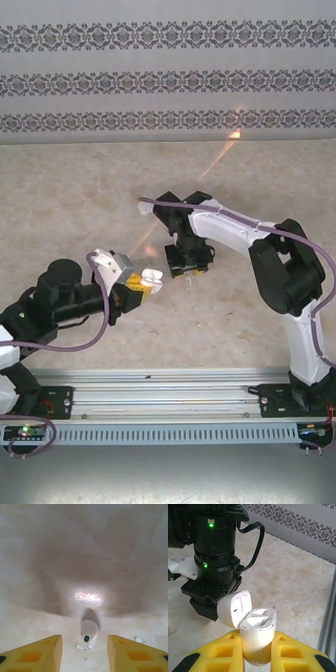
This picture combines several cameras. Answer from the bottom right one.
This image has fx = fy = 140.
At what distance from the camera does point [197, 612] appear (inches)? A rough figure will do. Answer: About 10 inches.
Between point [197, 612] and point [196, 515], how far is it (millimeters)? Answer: About 163 millimeters.
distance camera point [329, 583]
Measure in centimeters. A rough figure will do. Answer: About 48 centimeters.
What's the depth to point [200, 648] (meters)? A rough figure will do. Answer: About 0.07 meters.
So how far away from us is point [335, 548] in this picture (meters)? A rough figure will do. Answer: About 0.61 meters.
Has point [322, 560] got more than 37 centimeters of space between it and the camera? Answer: Yes.
